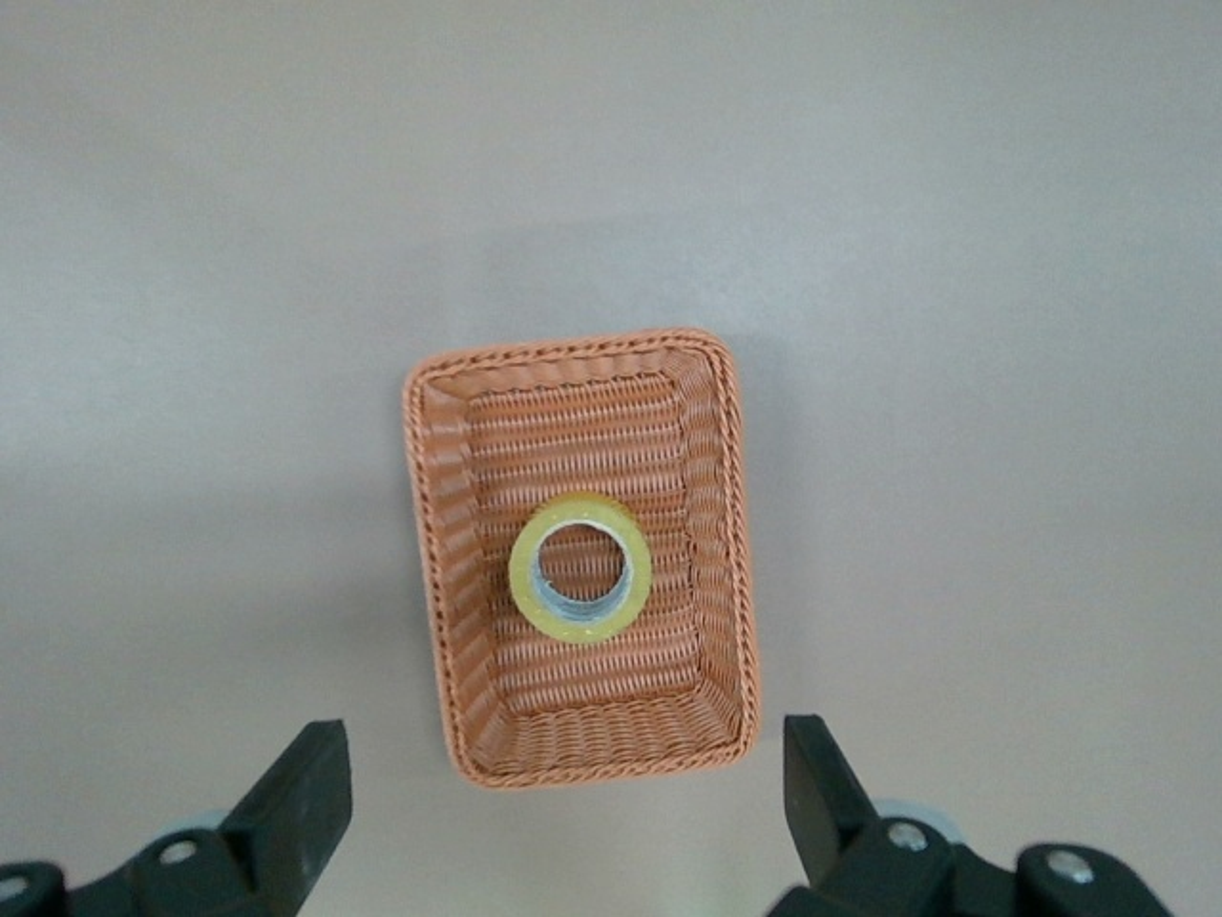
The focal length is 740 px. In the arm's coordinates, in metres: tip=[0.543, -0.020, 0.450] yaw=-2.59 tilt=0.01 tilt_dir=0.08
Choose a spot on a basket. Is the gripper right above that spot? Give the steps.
Basket: pixel (631, 419)
Spot straight below the gripper: (603, 474)
Gap right in the picture: about 0.023 m
Gap up in the picture: about 0.046 m
Picture right, in the arm's axes = (cos(yaw), sin(yaw)) = (cos(-2.59), sin(-2.59)) = (-0.852, -0.524)
Picture up, in the arm's axes = (-sin(yaw), cos(yaw)) = (0.524, -0.852)
Move = gap right * picture right + gap up * picture up = 0.023 * (-0.852, -0.524) + 0.046 * (0.524, -0.852) = (0.005, -0.051) m
New position = tip + move = (0.543, -0.020) + (0.005, -0.051) = (0.548, -0.071) m
Length of the move = sqrt(0.005^2 + (-0.051)^2) = 0.051 m
Lined up (within 0.02 m)? 0.051 >= 0.02, so no
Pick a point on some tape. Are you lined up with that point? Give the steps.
Tape: pixel (566, 619)
Spot straight below the gripper: (603, 474)
Gap right in the picture: about -0.029 m
Gap up in the picture: about -0.107 m
Picture right, in the arm's axes = (cos(yaw), sin(yaw)) = (cos(-2.59), sin(-2.59)) = (-0.852, -0.524)
Picture up, in the arm's axes = (-sin(yaw), cos(yaw)) = (0.524, -0.852)
Move = gap right * picture right + gap up * picture up = -0.029 * (-0.852, -0.524) + (-0.107) * (0.524, -0.852) = (-0.031, 0.106) m
New position = tip + move = (0.543, -0.020) + (-0.031, 0.106) = (0.512, 0.086) m
Length of the move = sqrt((-0.031)^2 + 0.106^2) = 0.110 m
Lined up (within 0.02 m)? 0.110 >= 0.02, so no
